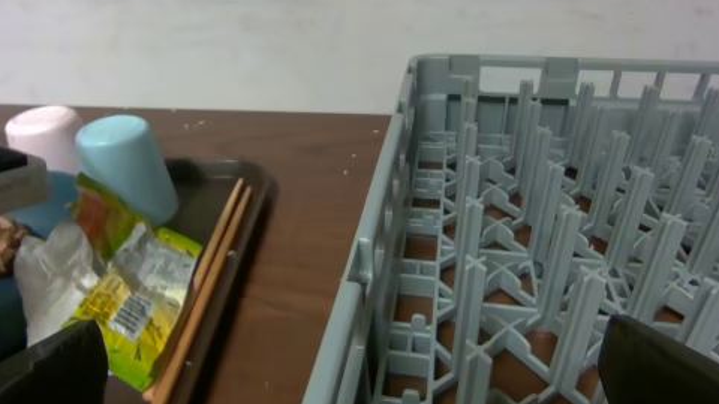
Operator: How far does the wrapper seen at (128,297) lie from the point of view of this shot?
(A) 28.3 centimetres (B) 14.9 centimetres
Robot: A
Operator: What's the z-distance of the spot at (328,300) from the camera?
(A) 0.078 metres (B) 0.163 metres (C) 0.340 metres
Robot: C
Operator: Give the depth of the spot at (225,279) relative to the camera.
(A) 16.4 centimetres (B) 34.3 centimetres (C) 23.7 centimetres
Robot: B
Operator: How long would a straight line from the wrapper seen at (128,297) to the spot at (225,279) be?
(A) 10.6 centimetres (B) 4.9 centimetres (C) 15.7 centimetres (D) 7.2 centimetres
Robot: D
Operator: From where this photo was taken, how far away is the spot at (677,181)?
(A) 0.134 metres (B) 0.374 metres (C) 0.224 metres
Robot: B
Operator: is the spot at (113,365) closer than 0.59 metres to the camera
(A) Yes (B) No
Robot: A
